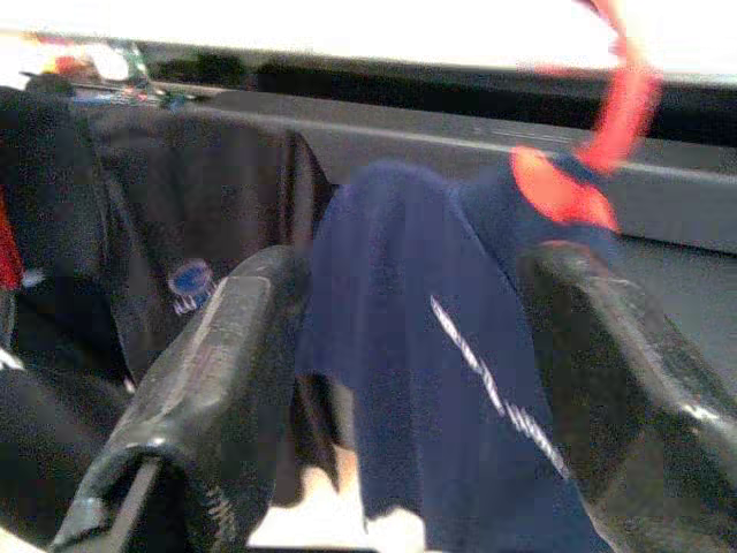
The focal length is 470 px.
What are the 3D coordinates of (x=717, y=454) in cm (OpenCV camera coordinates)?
(3.9, 2.1, 5.2)

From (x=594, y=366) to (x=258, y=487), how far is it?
52 mm

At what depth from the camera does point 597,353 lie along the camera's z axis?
0.068 m

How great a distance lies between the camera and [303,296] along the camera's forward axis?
0.087 meters

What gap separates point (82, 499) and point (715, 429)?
0.250ft

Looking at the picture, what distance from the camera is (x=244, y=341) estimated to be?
0.063 meters

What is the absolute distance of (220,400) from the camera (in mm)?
57

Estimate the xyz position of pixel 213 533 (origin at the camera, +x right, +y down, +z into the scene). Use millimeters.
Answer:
(-20, 34, 60)

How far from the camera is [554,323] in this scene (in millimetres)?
82

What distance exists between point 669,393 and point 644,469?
0.45 inches

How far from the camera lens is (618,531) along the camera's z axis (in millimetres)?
66

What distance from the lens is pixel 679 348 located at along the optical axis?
0.201 ft

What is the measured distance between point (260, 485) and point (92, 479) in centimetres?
2.1

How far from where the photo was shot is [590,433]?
0.071 meters
